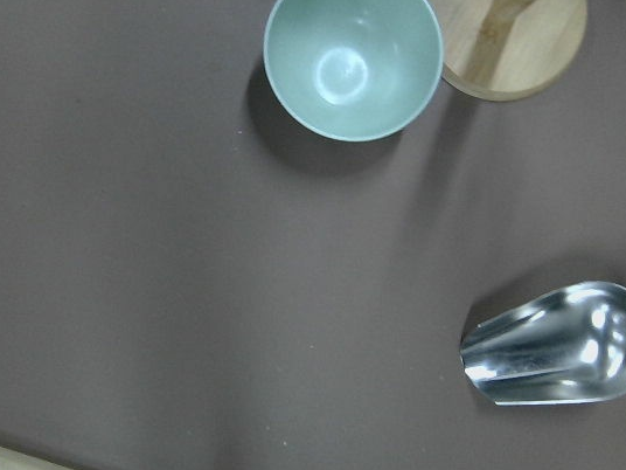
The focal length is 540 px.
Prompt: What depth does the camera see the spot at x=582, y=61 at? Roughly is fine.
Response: 476 millimeters

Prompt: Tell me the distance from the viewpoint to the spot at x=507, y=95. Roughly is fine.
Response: 464 millimeters

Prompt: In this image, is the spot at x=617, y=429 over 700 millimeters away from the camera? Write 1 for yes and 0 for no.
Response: 0

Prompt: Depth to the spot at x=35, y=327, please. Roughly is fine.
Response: 432 millimeters

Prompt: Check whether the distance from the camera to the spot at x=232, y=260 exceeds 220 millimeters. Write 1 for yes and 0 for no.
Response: 1

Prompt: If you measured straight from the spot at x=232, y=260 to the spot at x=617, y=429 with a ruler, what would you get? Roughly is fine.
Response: 369 millimeters

